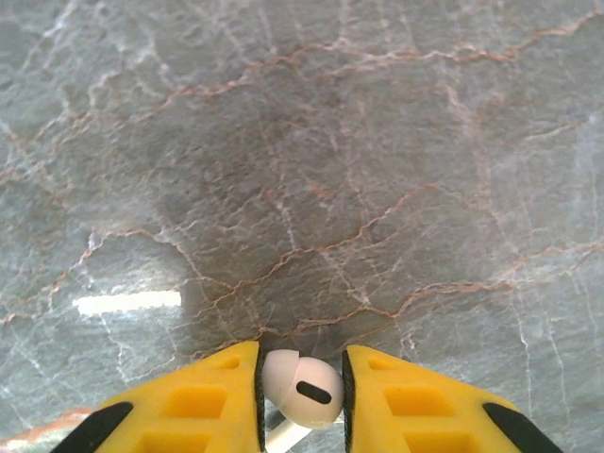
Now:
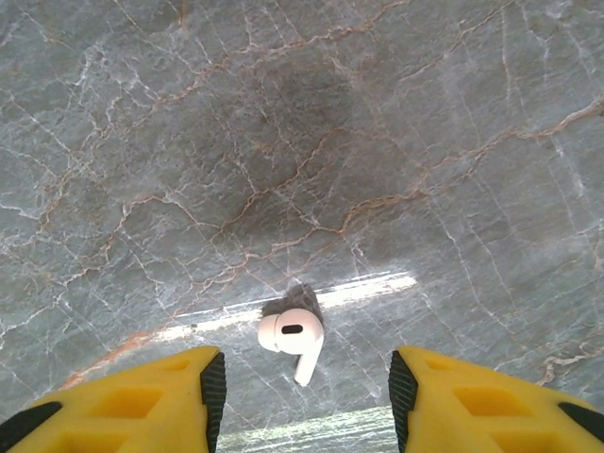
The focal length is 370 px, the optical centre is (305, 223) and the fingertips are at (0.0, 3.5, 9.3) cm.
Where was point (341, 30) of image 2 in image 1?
[471, 52]
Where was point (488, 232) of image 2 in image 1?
[567, 342]
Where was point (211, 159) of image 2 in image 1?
[242, 192]
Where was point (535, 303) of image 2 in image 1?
[590, 426]
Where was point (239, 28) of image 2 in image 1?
[329, 11]
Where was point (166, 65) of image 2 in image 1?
[203, 40]
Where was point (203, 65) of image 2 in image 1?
[261, 53]
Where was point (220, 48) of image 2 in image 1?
[293, 34]
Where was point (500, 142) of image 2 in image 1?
out of view
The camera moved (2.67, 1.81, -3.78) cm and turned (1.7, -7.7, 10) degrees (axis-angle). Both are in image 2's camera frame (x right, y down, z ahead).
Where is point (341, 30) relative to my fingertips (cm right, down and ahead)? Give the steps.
Match in image 1: (471, 52)
Lens distortion: small
Without the rotation = (471, 52) rotated by (-1.7, 7.7, -10) degrees = (497, 22)
Parallax in x = 497 − 341 = 156 px
Pixels from centre = 497 − 305 = 192 px
Depth = (focal length × move right − pixels from centre × move ahead) / parallax = (370 × 2.67 − 192 × (-3.78)) / 156 = (987.9 − (-725.76)) / 156 = 1713.66 / 156 = 11.0 cm
Right of the camera = (x − centre x) × depth / focal length = (341 − 305) × 11.0 / 370 = 1.1 cm
Down from the camera = (y − centre y) × depth / focal length = (30 − 223) × 11.0 / 370 = -5.7 cm
From the fingertips = (right, down, depth) − fingertips = (1.1, -5.7, 11.0) − (0.0, 3.5, 9.3) = (1.1, -9.2, 1.7) cm
Between the fingers? no
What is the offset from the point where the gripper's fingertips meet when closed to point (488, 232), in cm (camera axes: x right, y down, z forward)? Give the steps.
Match in image 1: (567, 342)
Lens distortion: small
Without the rotation = (567, 342) rotated by (-1.7, 7.7, -10) degrees = (674, 311)
Parallax in x = 674 − 488 = 186 px
Pixels from centre = 674 − 305 = 369 px
Depth = (focal length × move right − pixels from centre × move ahead) / parallax = (370 × 2.67 − 369 × (-3.78)) / 186 = (987.9 − (-1394.82)) / 186 = 2382.72 / 186 = 12.8 cm
Right of the camera = (x − centre x) × depth / focal length = (488 − 305) × 12.8 / 370 = 6.3 cm
Down from the camera = (y − centre y) × depth / focal length = (232 − 223) × 12.8 / 370 = 0.3 cm
From the fingertips = (right, down, depth) − fingertips = (6.3, 0.3, 12.8) − (0.0, 3.5, 9.3) = (6.3, -3.2, 3.5) cm
Between the fingers? no
